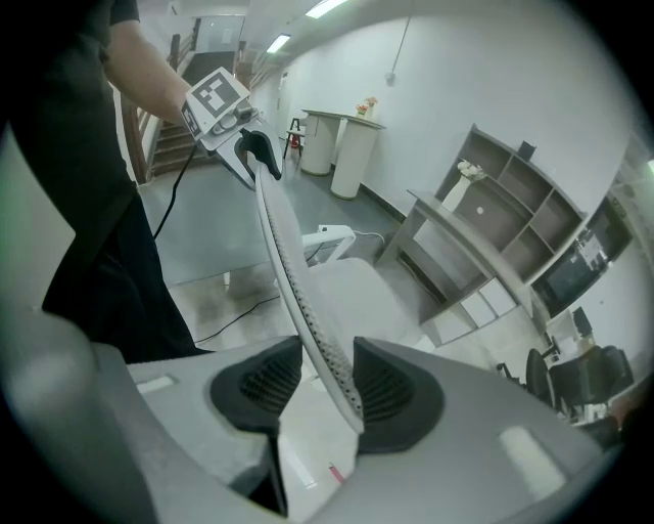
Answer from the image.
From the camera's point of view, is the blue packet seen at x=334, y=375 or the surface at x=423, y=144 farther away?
I don't see any blue packet in this image.
